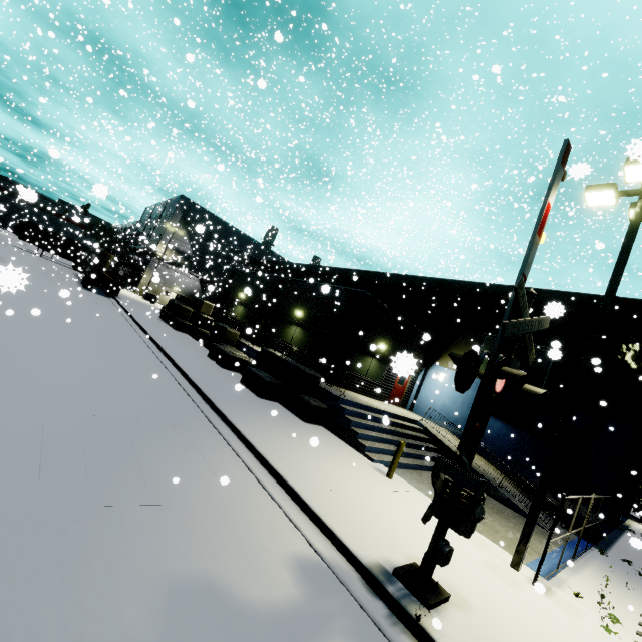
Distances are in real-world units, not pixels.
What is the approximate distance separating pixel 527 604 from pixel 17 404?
10.2 meters

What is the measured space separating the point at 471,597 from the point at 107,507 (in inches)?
237

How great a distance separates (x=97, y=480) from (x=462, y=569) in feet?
22.3

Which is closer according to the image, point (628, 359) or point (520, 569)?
point (520, 569)

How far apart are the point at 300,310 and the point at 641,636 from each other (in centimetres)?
1696

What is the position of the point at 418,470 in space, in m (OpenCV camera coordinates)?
(3.98, 6.10, 13.05)

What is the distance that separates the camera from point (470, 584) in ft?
19.3

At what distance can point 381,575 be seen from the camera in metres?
4.95

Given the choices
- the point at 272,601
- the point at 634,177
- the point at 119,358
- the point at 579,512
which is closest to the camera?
the point at 272,601

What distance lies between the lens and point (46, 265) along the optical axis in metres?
33.5

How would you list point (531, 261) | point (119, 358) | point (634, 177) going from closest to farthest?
point (531, 261)
point (634, 177)
point (119, 358)

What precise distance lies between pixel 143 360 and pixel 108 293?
21.1 m

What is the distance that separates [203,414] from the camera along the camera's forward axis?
31.2 ft

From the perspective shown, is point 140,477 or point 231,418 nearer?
point 140,477

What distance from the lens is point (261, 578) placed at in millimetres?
4324

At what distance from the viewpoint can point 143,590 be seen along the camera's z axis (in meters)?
3.47

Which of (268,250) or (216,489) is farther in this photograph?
(268,250)

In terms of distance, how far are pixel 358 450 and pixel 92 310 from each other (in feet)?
56.9

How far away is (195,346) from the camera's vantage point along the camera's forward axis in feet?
64.9

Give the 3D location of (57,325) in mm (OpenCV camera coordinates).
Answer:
(-10247, 176, 12492)

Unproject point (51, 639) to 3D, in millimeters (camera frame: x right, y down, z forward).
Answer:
(-2273, 2688, 2709)

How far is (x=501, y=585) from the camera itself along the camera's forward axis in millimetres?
6309

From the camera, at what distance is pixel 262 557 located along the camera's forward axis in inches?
185
